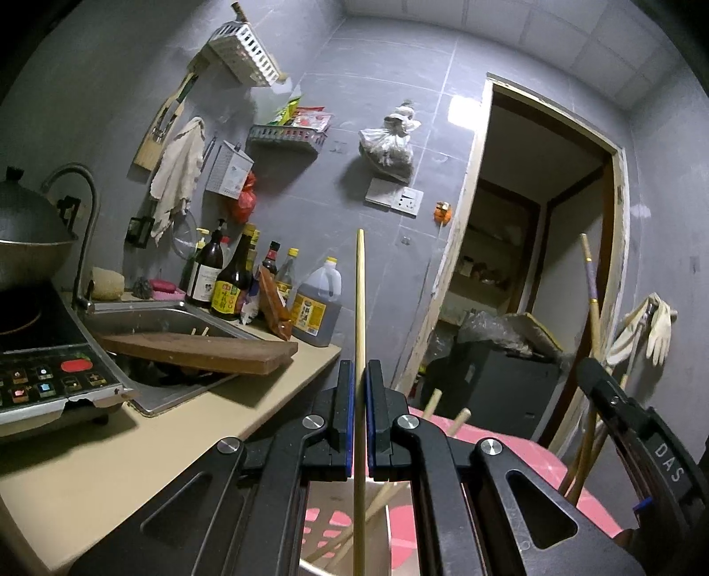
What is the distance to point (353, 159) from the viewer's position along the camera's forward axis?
0.835 meters

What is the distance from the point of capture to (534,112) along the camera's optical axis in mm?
797

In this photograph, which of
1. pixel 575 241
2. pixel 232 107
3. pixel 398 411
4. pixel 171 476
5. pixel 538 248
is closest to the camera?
pixel 398 411

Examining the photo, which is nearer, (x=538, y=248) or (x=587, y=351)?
(x=587, y=351)

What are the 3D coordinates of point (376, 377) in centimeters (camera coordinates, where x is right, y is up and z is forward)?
(0.8, -3.1, 10.5)

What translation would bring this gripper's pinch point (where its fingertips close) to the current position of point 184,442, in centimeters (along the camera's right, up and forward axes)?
(-17.8, -11.4, 8.0)

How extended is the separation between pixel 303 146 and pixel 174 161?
0.434m

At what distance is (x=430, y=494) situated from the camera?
4.8 cm

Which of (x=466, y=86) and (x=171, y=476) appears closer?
(x=171, y=476)

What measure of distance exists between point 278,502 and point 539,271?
86.97 inches

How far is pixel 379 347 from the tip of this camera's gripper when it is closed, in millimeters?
712

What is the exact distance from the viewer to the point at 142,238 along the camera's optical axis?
50.5cm

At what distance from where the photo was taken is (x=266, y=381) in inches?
17.18

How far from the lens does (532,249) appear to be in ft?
5.996

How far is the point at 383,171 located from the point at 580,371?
789 millimetres

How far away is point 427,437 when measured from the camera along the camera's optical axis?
6.8cm

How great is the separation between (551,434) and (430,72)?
1.564 m

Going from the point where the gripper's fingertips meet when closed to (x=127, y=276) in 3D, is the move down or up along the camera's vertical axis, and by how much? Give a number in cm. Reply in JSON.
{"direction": "up", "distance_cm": 9.3}

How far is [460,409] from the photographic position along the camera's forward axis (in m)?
1.178

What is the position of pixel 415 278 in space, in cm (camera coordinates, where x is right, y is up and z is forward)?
(18.0, 6.4, 81.5)

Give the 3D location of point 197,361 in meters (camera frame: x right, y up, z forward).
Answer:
(-0.215, -0.084, 0.316)

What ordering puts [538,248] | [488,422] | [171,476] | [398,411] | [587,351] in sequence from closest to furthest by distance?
[398,411] < [171,476] < [587,351] < [488,422] < [538,248]

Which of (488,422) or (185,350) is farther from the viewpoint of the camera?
(488,422)

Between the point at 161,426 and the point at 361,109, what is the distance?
1.067m

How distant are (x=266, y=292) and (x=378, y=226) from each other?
39.4 cm

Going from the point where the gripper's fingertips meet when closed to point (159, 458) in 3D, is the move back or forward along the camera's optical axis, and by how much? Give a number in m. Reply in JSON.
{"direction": "forward", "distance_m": 0.041}

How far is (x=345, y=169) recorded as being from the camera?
840 millimetres
